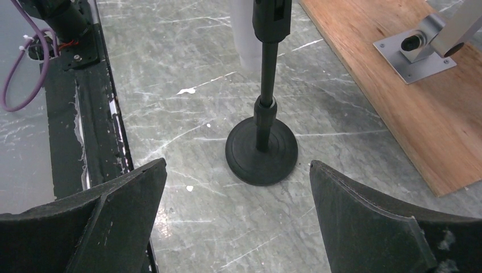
the wooden board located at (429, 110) horizontal side vs hand: right
end effector advance needed to reach the wooden board: 197 mm
